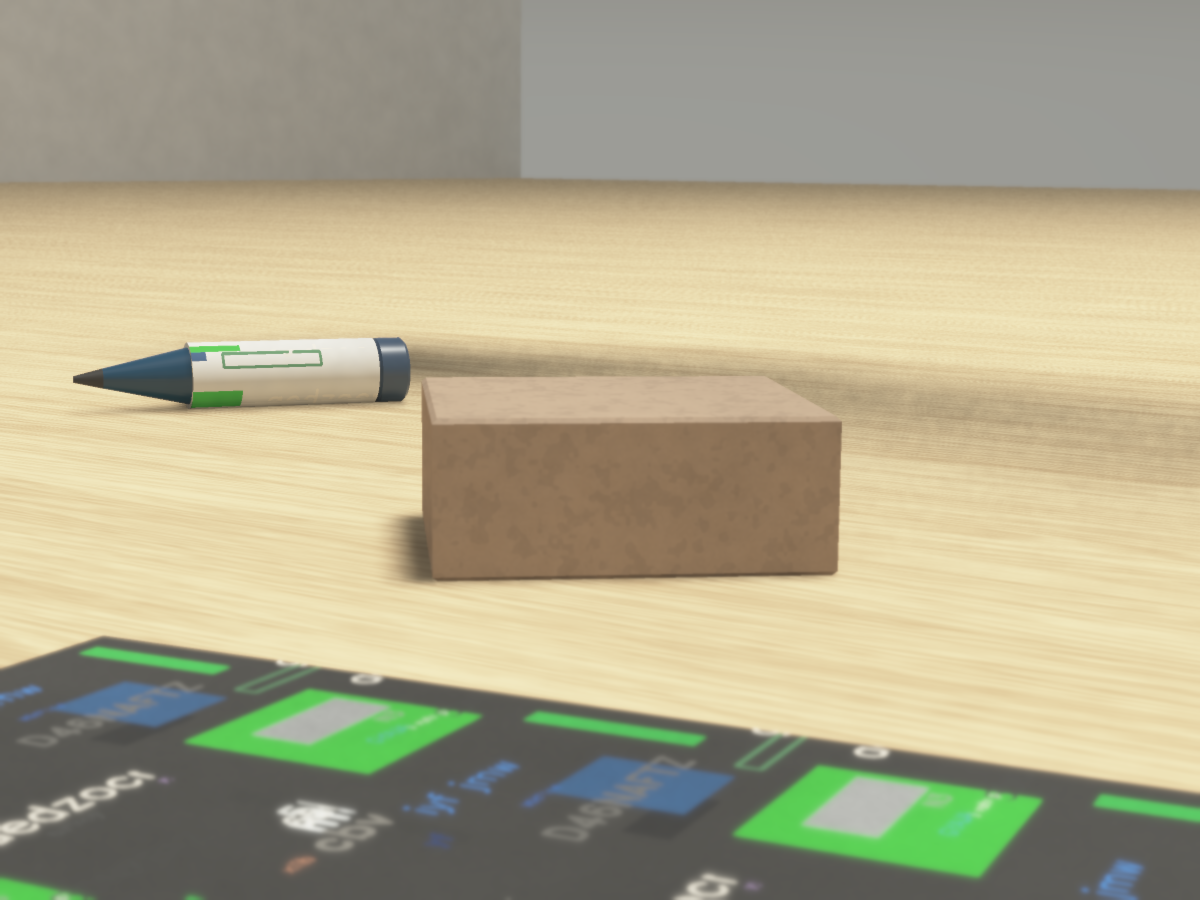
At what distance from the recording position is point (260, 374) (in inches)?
20.75

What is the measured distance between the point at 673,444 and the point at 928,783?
13.9 centimetres

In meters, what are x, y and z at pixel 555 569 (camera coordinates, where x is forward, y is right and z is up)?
(0.321, -0.007, -0.019)

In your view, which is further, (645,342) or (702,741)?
(645,342)

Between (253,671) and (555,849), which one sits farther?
(253,671)

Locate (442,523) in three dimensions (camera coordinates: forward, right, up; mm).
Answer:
(317, -25, -12)

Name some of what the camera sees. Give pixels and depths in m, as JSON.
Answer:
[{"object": "marker", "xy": [265, 373], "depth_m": 0.528}]

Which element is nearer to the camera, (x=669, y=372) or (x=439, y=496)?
(x=439, y=496)

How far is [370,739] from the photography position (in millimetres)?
199

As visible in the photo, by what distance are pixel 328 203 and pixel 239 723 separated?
2504 mm

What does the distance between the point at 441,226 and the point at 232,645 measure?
160.8 cm

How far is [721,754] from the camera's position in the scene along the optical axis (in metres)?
0.195

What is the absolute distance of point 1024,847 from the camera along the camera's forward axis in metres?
0.169

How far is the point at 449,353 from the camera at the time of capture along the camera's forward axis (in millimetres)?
684

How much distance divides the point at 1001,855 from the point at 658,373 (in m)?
0.464

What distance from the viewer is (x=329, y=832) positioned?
0.562 feet

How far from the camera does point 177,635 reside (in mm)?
283

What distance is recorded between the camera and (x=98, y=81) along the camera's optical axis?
430.8 centimetres
